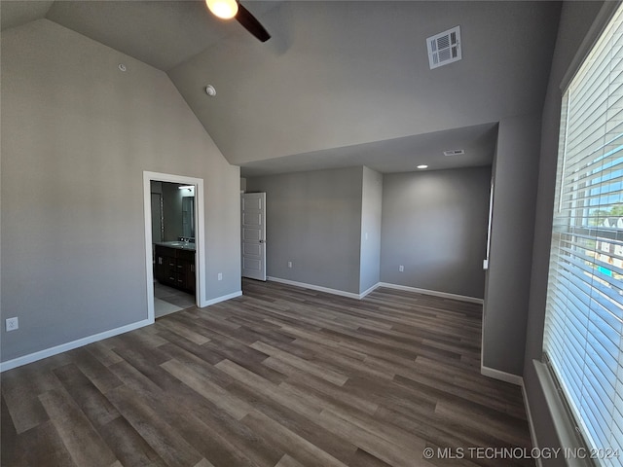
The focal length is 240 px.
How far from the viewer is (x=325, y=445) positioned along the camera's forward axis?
1617mm

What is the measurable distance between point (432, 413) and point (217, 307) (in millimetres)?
3256

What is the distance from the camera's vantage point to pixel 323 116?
289 cm

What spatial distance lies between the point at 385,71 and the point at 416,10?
47 cm

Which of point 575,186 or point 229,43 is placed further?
point 229,43

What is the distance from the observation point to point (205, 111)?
3588 mm

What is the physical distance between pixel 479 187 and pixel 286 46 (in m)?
3.81

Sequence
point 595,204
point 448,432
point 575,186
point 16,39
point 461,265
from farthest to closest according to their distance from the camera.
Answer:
point 461,265 > point 16,39 > point 448,432 > point 575,186 > point 595,204

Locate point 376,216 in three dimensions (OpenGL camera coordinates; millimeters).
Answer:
(1317, 346, -4957)

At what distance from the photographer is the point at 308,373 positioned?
2.36m

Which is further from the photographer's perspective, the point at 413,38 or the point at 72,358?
the point at 72,358

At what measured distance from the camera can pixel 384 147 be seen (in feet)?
10.3

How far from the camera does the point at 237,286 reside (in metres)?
4.60

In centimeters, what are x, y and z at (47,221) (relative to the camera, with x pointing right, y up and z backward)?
(-275, 13, -254)

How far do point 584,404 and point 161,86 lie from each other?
15.9ft

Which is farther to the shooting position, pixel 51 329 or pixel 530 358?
pixel 51 329

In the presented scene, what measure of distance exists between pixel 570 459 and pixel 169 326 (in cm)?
379

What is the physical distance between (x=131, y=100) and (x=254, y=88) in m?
1.63

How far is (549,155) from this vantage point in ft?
5.76

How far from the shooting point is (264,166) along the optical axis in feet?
14.9

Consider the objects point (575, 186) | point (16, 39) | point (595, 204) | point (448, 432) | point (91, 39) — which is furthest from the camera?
point (91, 39)

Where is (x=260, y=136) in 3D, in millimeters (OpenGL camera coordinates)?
(-747, 1416, -3564)

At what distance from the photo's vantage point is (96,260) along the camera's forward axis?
290cm
